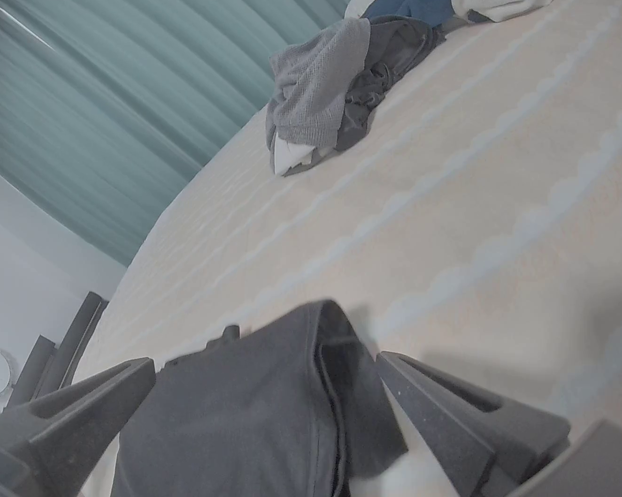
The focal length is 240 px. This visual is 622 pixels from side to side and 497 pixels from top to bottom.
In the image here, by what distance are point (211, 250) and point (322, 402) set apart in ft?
1.097

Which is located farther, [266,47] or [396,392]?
[266,47]

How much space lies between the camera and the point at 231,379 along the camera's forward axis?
0.157 m

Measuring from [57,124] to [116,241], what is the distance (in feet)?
4.092

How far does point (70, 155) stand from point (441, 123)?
93.73 inches

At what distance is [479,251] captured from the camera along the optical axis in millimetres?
127

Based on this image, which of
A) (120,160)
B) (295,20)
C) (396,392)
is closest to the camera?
(396,392)

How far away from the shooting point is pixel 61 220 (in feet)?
5.406

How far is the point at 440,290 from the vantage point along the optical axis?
0.429 feet

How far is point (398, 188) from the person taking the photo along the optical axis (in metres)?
0.194

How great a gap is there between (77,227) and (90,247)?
0.266m

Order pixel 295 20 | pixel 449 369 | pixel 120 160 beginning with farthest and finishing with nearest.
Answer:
1. pixel 120 160
2. pixel 295 20
3. pixel 449 369

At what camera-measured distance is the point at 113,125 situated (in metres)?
1.228

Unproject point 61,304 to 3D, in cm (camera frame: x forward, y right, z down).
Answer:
(162.6, -247.8, 62.5)

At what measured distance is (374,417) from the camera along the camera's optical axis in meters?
0.105

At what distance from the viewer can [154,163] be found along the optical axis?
148.8 centimetres

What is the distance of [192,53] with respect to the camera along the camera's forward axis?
3.451 feet

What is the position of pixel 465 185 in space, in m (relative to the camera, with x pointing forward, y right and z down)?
(0.153, 0.106, -0.041)

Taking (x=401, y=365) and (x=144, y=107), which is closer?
(x=401, y=365)

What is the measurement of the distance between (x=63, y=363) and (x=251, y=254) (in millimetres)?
2457

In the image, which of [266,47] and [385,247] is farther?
[266,47]

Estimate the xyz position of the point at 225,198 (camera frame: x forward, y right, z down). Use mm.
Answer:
(522, -193, -114)

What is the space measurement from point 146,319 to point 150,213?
69.71 inches
